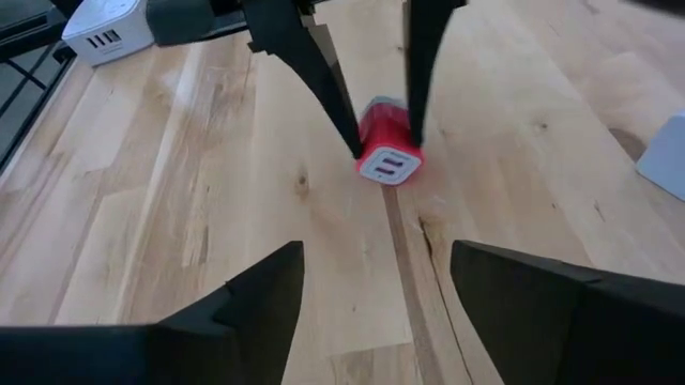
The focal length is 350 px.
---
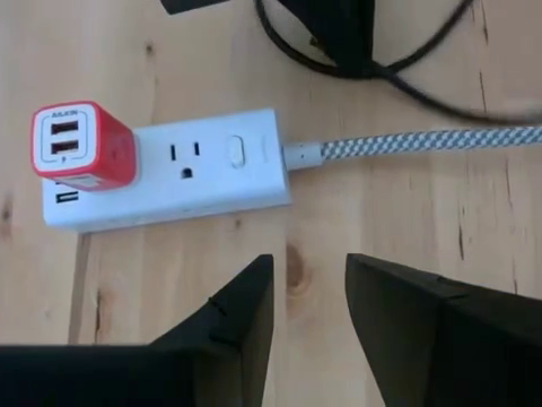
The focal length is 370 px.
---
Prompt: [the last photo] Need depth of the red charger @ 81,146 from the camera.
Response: About 15.3 centimeters.

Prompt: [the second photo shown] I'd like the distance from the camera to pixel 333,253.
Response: 21.3 centimeters.

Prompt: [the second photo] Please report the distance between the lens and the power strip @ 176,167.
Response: I'd say 18.8 centimeters.

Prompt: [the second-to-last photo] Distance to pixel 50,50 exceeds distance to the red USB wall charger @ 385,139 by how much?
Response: Just about 31.1 centimeters.

